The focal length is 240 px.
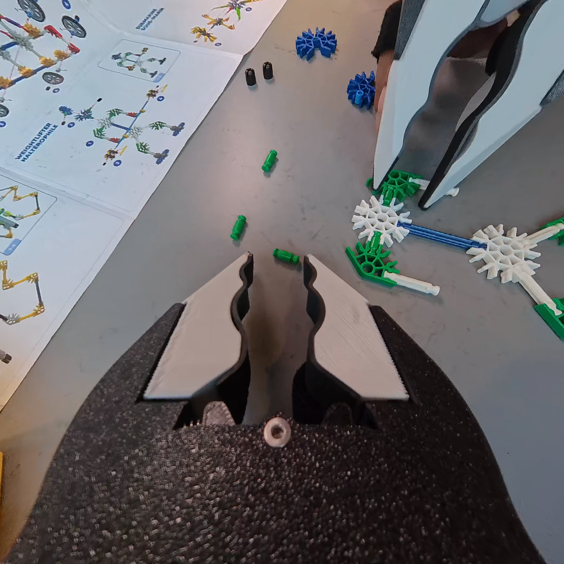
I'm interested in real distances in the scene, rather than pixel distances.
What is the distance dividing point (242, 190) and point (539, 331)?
20.9 cm

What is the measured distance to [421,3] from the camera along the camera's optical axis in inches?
4.37

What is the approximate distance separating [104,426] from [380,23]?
1.190ft

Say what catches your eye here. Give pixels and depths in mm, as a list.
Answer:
- loose short green rod (286, 256): 156 mm
- white instruction sheet (91, 91): 226 mm

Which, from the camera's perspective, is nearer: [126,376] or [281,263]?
[126,376]

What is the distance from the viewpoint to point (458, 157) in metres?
0.135

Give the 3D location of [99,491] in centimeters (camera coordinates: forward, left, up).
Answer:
(4.4, 3.4, -3.9)

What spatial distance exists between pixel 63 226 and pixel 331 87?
248 millimetres

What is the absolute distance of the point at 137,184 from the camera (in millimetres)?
189

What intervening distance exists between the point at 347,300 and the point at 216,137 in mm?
184

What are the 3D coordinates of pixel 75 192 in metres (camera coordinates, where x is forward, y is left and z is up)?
(0.190, 0.166, 0.072)

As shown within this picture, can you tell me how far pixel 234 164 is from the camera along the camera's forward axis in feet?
0.622

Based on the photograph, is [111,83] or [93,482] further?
[111,83]

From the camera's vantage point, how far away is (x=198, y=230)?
0.173 m

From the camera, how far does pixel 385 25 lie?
0.420ft

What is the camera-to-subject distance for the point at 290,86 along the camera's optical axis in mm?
212

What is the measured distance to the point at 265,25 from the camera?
0.791 ft

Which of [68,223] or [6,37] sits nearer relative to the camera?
[68,223]
